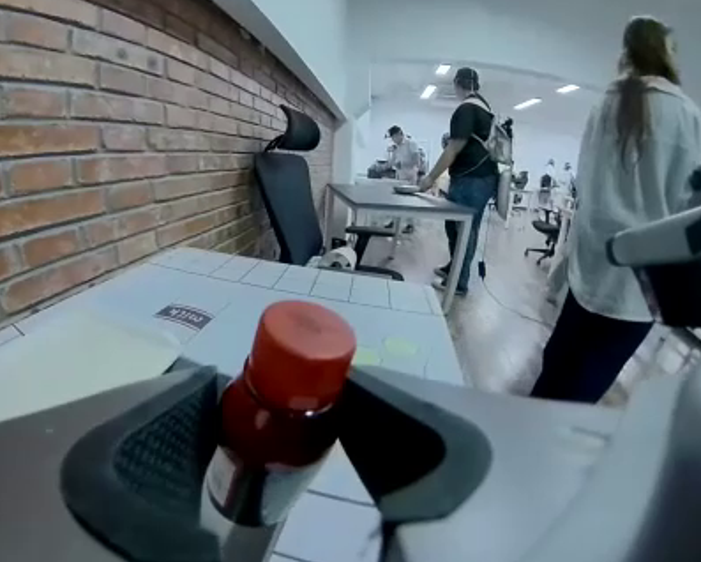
Input: how far away is the red cap at (x=292, y=372) from the camera in this shot
Measure in centimetres. Number only.
Output: 8.6
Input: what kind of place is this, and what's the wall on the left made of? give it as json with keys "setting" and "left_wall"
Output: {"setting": "indoor workspace", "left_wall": "brick"}
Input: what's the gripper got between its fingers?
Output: a small bottle with a red cap
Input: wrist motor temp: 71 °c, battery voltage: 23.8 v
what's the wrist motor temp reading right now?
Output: 71 °c
Input: how far away is the spot at (x=394, y=112) from the spot at (x=493, y=359)
Measure in centimetres. Number only.
Output: 414.4
Input: Estimate, in the real 3D scene, the distance from the spot at (x=318, y=186) to the red cap at (x=292, y=372). Measure in centimetres. Number only.
Output: 223.2
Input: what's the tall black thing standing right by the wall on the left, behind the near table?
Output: an office chair with a headrest
